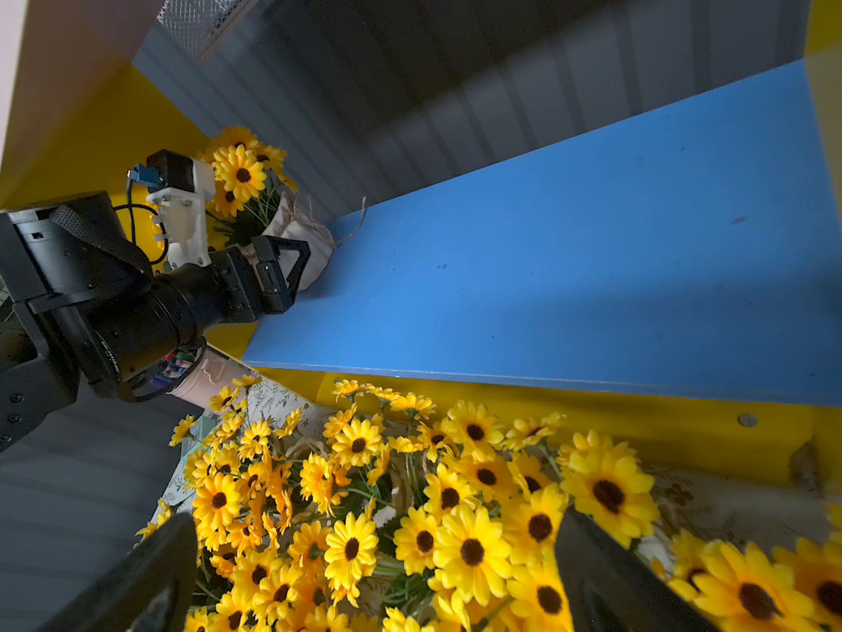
Query: The blue board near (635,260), relative to the gripper: left side or right side?
[1] left
[2] right
Result: 2
Query: The sunflower near (606,480) left of the gripper?
[1] Yes
[2] No
Result: 2
Query: what is distance of the sunflower near (606,480) to the camera
[1] 16.9 centimetres
[2] 4.8 centimetres
[3] 31.8 centimetres
[4] 9.0 centimetres
Result: 1
Query: would 30 centimetres of forward travel leave the gripper short of the blue board
[1] Yes
[2] No
Result: 2
